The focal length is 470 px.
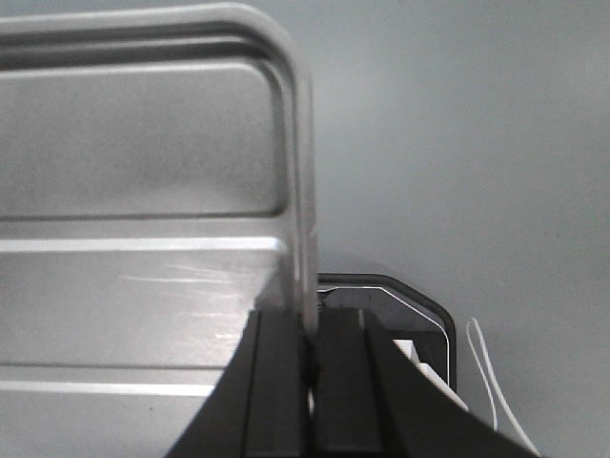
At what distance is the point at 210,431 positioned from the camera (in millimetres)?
73

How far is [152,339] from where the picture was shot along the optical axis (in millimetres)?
153

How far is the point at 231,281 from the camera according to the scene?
0.461ft

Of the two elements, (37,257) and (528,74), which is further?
(528,74)

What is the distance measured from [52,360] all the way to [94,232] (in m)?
0.051

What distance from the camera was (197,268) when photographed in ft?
0.462

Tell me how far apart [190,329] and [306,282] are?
0.159 feet

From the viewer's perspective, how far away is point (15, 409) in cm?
16.7

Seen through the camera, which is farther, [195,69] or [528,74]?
[528,74]

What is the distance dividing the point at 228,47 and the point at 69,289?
0.297ft

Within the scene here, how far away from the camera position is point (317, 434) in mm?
78

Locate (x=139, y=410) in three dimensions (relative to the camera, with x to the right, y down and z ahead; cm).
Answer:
(-5.6, 6.7, 16.1)

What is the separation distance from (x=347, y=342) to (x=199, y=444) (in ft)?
0.131

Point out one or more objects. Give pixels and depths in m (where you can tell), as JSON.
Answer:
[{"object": "tray", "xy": [144, 277], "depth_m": 0.145}, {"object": "thin white cable", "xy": [490, 365]}]

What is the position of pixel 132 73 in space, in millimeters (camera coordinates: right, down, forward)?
(-45, -36, 124)

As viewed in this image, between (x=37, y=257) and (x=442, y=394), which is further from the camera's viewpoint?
(x=37, y=257)

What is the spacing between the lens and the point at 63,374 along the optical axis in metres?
0.160

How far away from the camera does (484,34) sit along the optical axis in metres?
0.913
